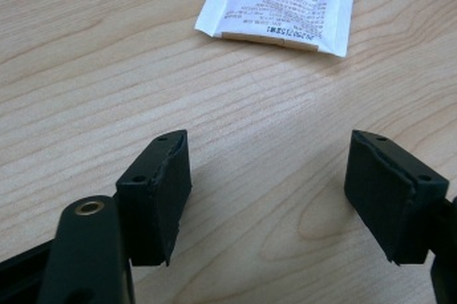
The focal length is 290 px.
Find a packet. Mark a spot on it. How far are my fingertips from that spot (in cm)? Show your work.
Where the fingertips would meet: pixel (262, 147), depth ~ 10.8 cm
Packet: pixel (276, 23), depth ~ 12.8 cm
Ahead = object depth - fingertip depth = 12.8 - 10.8 = 2.0 cm
Right of the fingertips ~ 0.7 cm
Down from the fingertips ~ -5.6 cm
Total distance = sqrt(ahead**2 + right**2 + down**2) = sqrt(2.0**2 + 0.7**2 + (-5.6)**2) = 6.0 cm
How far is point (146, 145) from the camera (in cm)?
11.3
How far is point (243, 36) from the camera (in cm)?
12.9
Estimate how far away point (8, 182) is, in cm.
10.6
